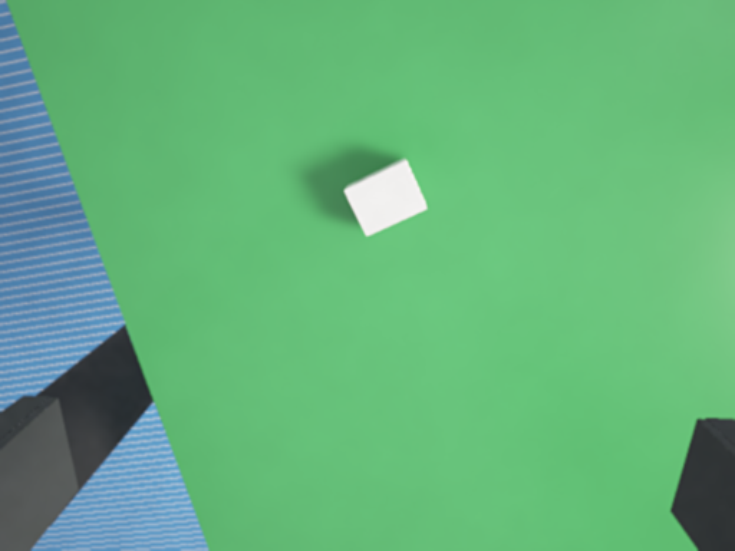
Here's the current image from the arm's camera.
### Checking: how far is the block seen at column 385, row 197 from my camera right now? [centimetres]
about 29.2 cm

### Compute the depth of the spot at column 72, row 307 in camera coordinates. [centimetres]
about 123.8 cm

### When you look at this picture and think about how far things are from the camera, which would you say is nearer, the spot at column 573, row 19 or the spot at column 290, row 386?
the spot at column 573, row 19

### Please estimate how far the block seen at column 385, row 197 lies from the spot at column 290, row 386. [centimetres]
about 16.2 cm

